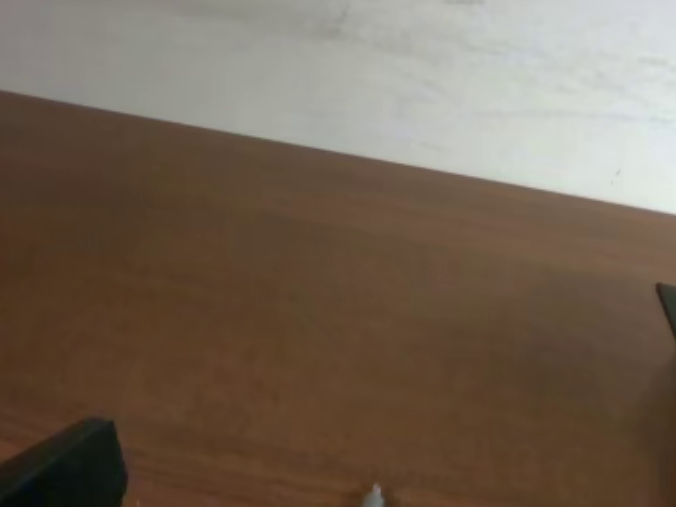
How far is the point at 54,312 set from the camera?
385mm

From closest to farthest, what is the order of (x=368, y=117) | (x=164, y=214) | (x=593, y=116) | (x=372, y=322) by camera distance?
(x=372, y=322), (x=164, y=214), (x=593, y=116), (x=368, y=117)

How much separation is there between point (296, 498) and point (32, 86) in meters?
0.574

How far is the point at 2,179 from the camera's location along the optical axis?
0.523 m

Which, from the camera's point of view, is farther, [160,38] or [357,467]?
[160,38]

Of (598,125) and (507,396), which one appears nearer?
(507,396)

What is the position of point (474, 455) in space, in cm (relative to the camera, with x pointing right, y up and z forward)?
(7.2, -10.6, 31.3)

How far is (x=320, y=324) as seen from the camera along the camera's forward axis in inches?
15.64

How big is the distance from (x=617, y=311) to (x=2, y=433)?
1.284 ft

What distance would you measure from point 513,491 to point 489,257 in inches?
8.96

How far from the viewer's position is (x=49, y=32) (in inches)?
25.25

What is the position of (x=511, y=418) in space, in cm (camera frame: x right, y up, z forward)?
(9.9, -9.4, 33.6)

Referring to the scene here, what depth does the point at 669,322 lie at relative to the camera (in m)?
0.427

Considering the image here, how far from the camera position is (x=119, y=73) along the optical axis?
0.647 metres

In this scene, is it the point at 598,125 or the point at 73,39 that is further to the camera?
the point at 73,39

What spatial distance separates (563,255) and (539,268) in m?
0.037

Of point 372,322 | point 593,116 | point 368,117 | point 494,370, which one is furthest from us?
point 368,117

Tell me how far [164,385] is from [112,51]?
1.397 ft

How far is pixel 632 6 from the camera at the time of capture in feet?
1.644

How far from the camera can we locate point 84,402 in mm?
328

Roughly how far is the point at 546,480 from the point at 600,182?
380 millimetres

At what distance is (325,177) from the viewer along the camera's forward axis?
58.7cm

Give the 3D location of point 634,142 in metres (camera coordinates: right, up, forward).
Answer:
(0.292, 0.110, 0.561)
